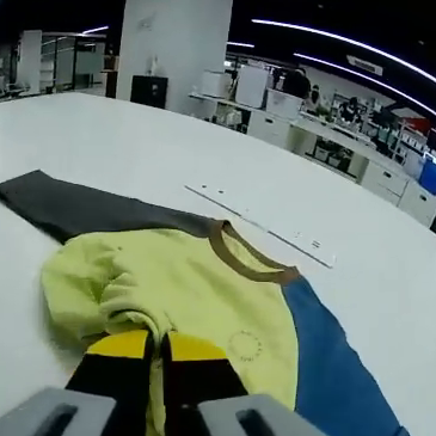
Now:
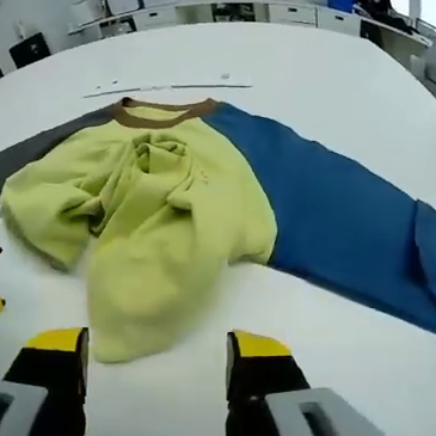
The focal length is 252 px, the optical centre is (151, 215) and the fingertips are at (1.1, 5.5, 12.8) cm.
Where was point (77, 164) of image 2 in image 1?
[152, 267]
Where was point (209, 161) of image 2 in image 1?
[269, 335]
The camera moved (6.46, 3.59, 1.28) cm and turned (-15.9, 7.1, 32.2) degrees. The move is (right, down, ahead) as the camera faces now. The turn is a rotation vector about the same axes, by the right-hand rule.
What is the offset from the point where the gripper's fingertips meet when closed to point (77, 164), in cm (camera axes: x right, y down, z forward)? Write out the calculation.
Same point in image 1: (152, 267)
Lens distortion: too large to triangulate
Depth by eye ≈ 24.9 cm
Right of the camera ≈ -7.7 cm
Down from the camera ≈ -5.3 cm
From the fingertips = (right, down, depth) − fingertips = (-7.7, -5.3, 24.9) − (1.1, 5.5, 12.8) = (-8.8, -10.8, 12.1) cm
Would closing now pinch that exact spot? no
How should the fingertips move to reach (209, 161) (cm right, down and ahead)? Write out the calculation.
Same point in image 1: (269, 335)
Lens distortion: too large to triangulate
Depth by eye ≈ 21.6 cm
Right of the camera = (x − centre x) × depth ÷ focal length = (209 − 151) × 21.6 ÷ 252 = 5.0 cm
Down from the camera = (y − centre y) × depth ÷ focal length = (161 − 215) × 21.6 ÷ 252 = -4.6 cm
From the fingertips = (right, down, depth) − fingertips = (5.0, -4.6, 21.6) − (1.1, 5.5, 12.8) = (3.9, -10.1, 8.8) cm
Would closing now pinch that exact spot? no
